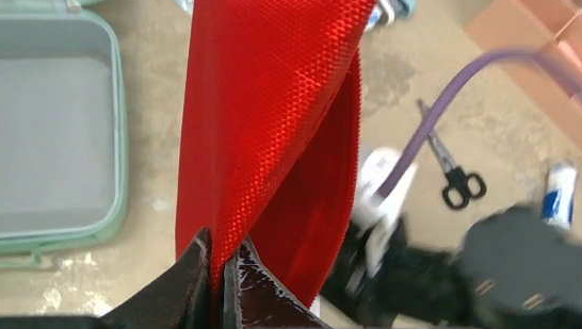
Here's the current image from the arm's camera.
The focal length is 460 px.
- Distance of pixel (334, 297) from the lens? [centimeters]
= 38.3
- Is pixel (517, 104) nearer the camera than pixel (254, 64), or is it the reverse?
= pixel (254, 64)
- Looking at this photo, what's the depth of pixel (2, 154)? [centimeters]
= 44.9
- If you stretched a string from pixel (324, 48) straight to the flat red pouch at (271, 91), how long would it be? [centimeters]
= 1.6
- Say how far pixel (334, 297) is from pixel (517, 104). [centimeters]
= 42.9
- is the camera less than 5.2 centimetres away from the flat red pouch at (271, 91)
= no
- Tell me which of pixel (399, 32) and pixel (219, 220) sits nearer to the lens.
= pixel (219, 220)
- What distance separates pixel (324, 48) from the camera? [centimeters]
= 9.2
